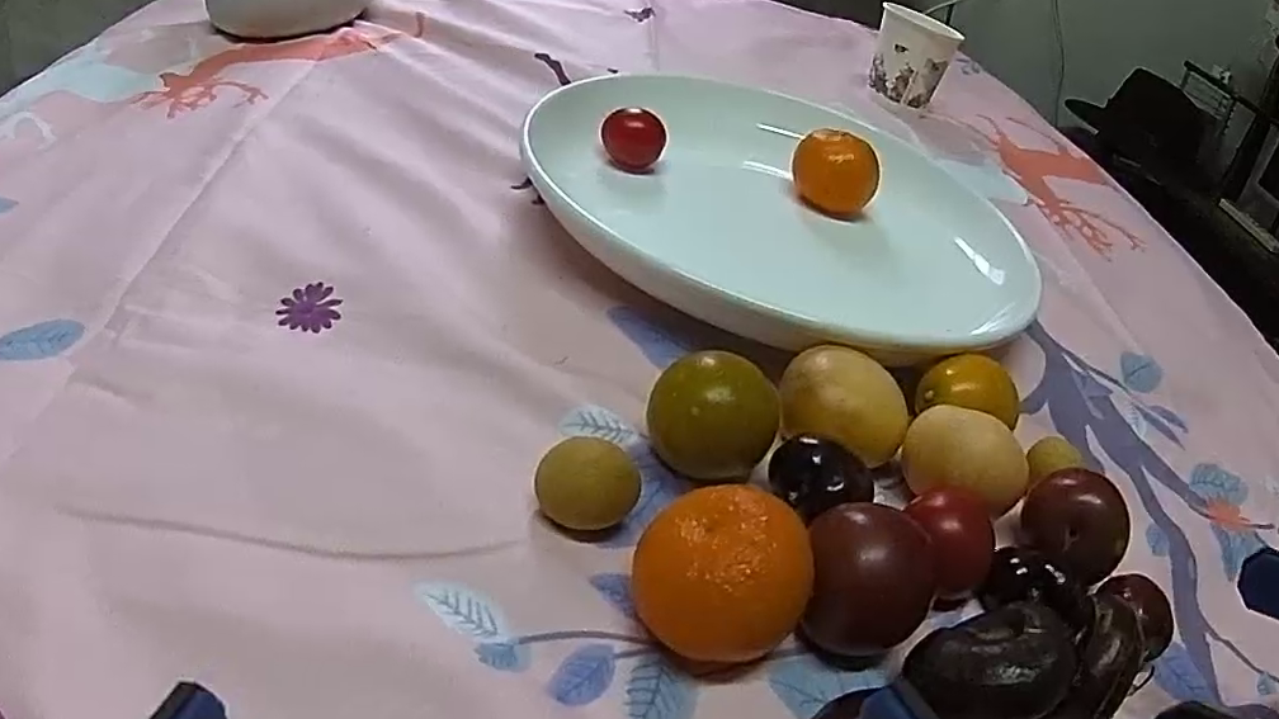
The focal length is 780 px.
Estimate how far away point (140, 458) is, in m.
0.217
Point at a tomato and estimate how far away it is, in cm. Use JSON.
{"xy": [635, 137], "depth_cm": 35.7}
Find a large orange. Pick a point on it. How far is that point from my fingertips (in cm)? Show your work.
Where the fingertips would meet: pixel (539, 668), depth ≈ 13.1 cm
Large orange: pixel (726, 567), depth ≈ 17.5 cm
Ahead = object depth − fingertip depth = 17.5 − 13.1 = 4.4 cm
Right of the fingertips ≈ 4.3 cm
Down from the fingertips ≈ -1.1 cm
Total distance = √(ahead² + right² + down²) = √(4.4² + 4.3² + (-1.1)²) = 6.2 cm
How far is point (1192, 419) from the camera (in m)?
0.300
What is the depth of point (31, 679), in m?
0.160
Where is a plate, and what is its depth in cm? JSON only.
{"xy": [930, 275], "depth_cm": 34.1}
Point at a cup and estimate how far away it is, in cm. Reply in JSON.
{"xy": [916, 46], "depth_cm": 49.8}
